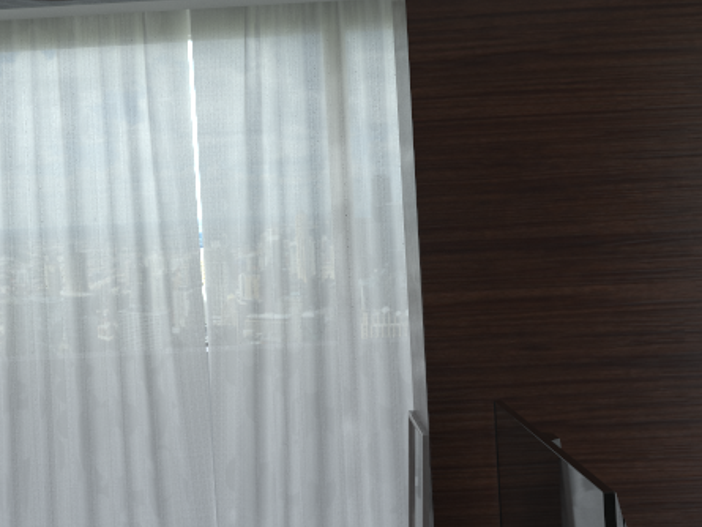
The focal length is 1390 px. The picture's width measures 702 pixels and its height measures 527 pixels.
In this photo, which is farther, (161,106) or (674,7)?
(161,106)

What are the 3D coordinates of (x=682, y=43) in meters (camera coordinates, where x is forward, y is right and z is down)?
(3.40, 0.80, -0.53)

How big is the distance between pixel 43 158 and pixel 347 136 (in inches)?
43.9

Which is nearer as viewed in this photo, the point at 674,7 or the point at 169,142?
the point at 674,7

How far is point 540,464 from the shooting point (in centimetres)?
266

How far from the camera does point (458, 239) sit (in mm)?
3392

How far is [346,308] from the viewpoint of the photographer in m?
5.07

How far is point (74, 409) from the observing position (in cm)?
508

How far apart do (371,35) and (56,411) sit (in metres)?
1.78

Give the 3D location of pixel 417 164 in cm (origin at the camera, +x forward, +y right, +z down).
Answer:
(339, 16, -24)

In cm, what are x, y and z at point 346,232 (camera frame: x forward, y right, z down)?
(506, -2, -11)

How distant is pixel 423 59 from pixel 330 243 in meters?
1.77

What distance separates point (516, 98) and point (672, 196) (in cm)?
44

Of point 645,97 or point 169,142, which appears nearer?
point 645,97

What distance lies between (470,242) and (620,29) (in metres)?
0.63

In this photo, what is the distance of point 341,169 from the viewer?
5058 mm

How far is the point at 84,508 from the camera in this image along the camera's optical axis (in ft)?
16.6

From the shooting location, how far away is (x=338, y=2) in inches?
199

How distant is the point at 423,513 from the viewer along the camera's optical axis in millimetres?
3389

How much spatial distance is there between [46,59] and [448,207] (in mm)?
2241

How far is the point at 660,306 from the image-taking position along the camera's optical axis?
11.2 ft
